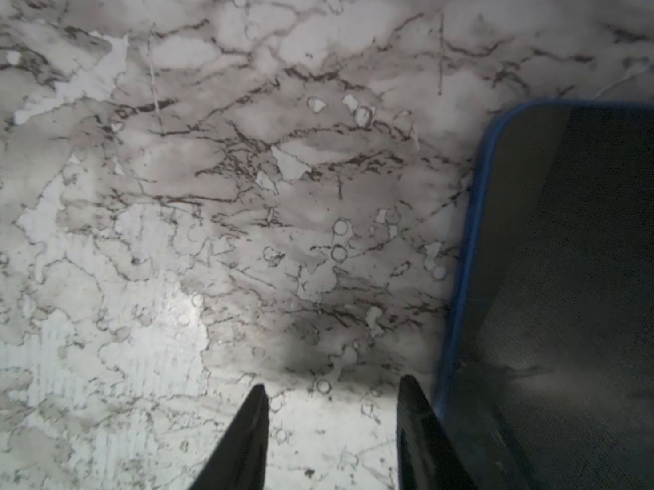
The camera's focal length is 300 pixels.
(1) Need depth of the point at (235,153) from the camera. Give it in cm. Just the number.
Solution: 9
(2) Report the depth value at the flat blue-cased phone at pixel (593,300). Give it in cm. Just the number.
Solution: 9
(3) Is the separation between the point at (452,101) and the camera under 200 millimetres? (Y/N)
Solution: Y
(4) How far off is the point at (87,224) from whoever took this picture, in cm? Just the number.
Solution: 10
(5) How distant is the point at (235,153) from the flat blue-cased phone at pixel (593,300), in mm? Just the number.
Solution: 116
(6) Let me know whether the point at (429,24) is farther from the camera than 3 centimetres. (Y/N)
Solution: Y
